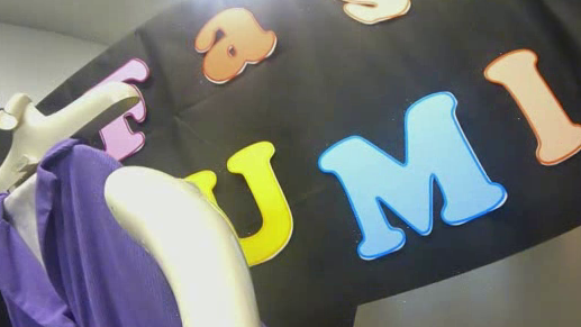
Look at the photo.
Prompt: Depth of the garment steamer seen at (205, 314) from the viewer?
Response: It's roughly 0.118 m from the lens.

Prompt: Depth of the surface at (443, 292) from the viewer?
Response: It's roughly 0.502 m from the lens.

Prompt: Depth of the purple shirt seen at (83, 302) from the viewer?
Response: It's roughly 0.345 m from the lens.

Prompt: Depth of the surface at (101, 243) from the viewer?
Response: It's roughly 0.352 m from the lens.

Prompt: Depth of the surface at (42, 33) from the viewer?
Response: It's roughly 2.505 m from the lens.

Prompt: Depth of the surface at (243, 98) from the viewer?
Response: It's roughly 0.949 m from the lens.

